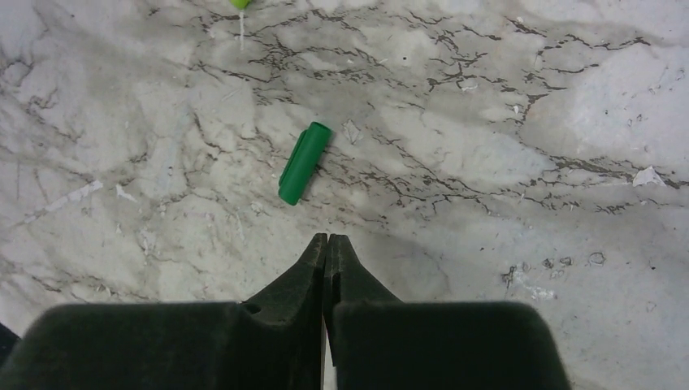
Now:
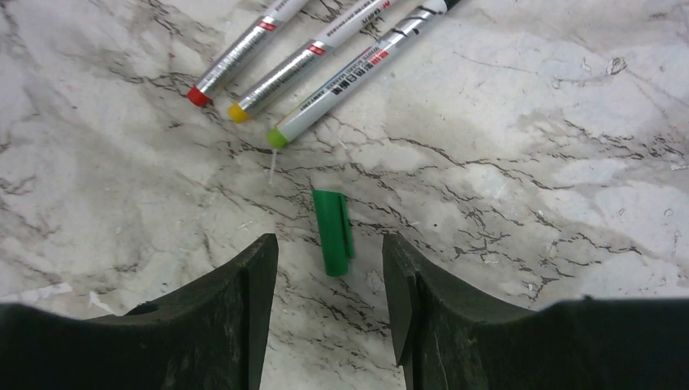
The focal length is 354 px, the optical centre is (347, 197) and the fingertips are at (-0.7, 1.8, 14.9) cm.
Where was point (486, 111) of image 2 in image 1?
out of view
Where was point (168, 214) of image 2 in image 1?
[162, 100]
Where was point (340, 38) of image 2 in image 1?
out of view
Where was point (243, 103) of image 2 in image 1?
out of view
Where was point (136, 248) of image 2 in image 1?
[142, 138]
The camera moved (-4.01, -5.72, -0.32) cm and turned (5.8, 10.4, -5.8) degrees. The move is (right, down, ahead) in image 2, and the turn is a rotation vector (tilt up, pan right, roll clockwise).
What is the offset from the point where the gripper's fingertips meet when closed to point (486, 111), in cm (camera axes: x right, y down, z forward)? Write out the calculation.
Match in image 1: out of view, so can't triangulate
Depth ≈ 16.1 cm
Right of the camera = (x - centre x) * depth / focal length = (486 - 347) * 16.1 / 354 = 6.3 cm
Down from the camera = (y - centre y) * depth / focal length = (111 - 197) * 16.1 / 354 = -3.9 cm
From the fingertips = (right, down, depth) - fingertips = (6.3, -3.9, 16.1) - (-0.7, 1.8, 14.9) = (7.0, -5.7, 1.2) cm
Between the fingers? no
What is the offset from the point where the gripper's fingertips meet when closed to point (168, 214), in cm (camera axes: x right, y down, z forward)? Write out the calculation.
Match in image 1: (162, 100)
Lens distortion: small
Without the rotation = (162, 100) rotated by (-5.8, -10.4, 5.8) degrees = (88, 105)
Parallax in y = 105 - 214 = -109 px
Pixels from centre = 105 - 197 = -92 px
Depth = (focal length * move down - pixels from centre * move ahead) / parallax = (354 * (-5.72) - (-92) * (-0.32)) / (-109) = (-2024.88 - 29.44) / (-109) = -2054.32 / (-109) = 18.8 cm
Right of the camera = (x - centre x) * depth / focal length = (168 - 347) * 18.8 / 354 = -9.5 cm
Down from the camera = (y - centre y) * depth / focal length = (214 - 197) * 18.8 / 354 = 0.9 cm
From the fingertips = (right, down, depth) - fingertips = (-9.5, 0.9, 18.8) - (-0.7, 1.8, 14.9) = (-8.8, -0.9, 3.9) cm
Between the fingers? no
